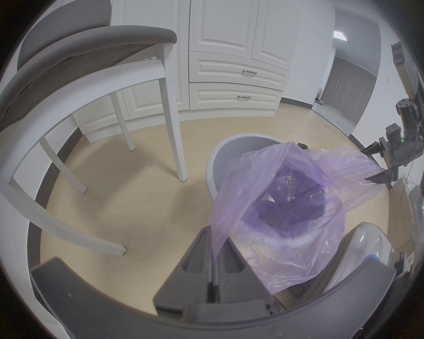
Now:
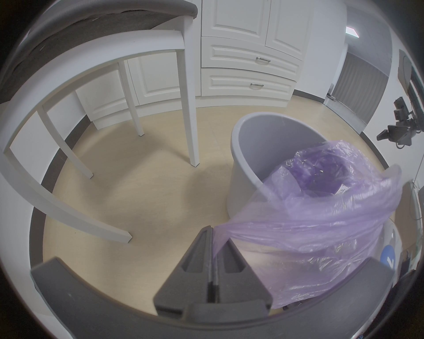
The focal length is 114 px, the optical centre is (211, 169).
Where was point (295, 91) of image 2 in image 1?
[282, 99]
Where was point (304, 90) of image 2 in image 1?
[291, 97]
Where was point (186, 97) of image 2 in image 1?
[170, 121]
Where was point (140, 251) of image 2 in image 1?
[134, 263]
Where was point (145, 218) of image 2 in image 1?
[137, 232]
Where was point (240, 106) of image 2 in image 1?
[228, 118]
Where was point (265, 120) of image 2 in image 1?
[243, 141]
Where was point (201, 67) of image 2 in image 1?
[189, 81]
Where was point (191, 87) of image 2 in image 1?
[174, 112]
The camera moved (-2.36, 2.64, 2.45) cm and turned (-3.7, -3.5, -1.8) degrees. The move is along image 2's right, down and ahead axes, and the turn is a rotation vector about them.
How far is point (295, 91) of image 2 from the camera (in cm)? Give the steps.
Same point in image 1: (282, 99)
Lens distortion: too large to triangulate
Depth ≈ 125.7 cm
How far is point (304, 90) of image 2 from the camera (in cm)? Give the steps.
Same point in image 1: (291, 97)
Lens distortion: too large to triangulate
Depth ≈ 124.7 cm
